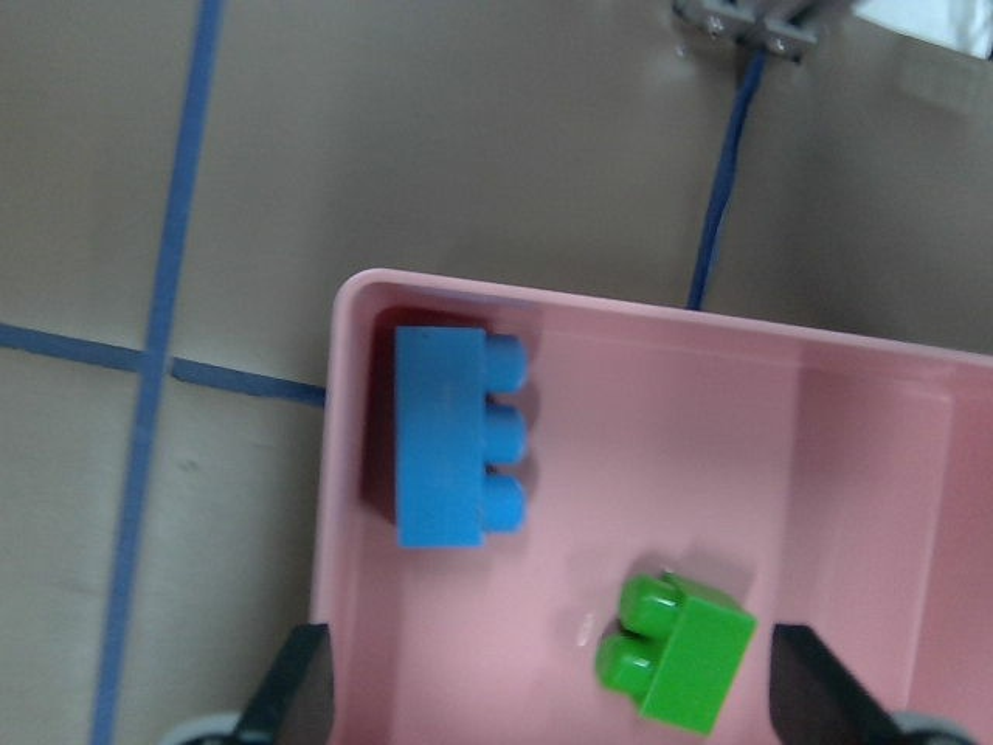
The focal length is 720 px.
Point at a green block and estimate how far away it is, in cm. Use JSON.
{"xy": [677, 652], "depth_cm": 33.0}
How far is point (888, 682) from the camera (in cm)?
38.5
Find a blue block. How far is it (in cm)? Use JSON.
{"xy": [453, 433], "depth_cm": 31.0}
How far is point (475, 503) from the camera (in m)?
0.313
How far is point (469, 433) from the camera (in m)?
0.311
